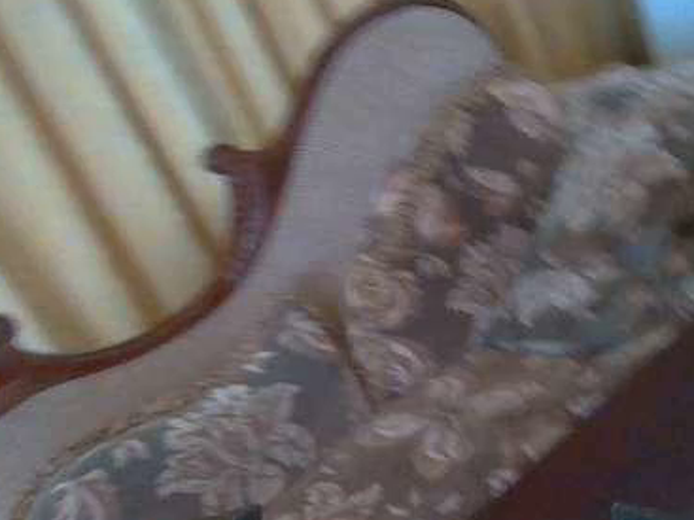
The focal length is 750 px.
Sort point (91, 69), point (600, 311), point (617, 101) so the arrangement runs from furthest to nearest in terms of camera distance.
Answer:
point (91, 69) > point (617, 101) > point (600, 311)

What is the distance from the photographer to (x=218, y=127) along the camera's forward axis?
7.153 feet

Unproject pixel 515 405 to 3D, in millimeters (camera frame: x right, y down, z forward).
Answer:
(302, 261, 1299)

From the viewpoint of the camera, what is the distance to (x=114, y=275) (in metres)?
2.081

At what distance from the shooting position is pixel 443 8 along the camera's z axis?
6.163ft

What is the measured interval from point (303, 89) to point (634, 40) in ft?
6.015

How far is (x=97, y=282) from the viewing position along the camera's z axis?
2.061 meters

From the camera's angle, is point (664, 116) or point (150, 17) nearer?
point (664, 116)

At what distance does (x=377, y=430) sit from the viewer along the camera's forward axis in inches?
55.78

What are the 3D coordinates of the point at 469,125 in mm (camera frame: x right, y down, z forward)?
(266, -284, 1625)

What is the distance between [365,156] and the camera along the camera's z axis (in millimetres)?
1729

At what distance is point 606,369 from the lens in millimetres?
1268

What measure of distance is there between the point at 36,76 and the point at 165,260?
0.552 metres

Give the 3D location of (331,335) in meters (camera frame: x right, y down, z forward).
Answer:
(-0.030, 0.160, 1.555)

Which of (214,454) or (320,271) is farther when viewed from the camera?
(320,271)

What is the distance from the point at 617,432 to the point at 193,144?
1765 mm

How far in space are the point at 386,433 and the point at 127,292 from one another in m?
1.010

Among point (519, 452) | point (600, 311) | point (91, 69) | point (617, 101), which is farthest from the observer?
point (91, 69)

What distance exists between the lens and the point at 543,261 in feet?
5.020

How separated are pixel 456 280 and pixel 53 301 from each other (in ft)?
3.654

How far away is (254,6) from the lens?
225.3 centimetres

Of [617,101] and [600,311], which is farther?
[617,101]

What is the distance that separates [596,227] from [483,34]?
734mm
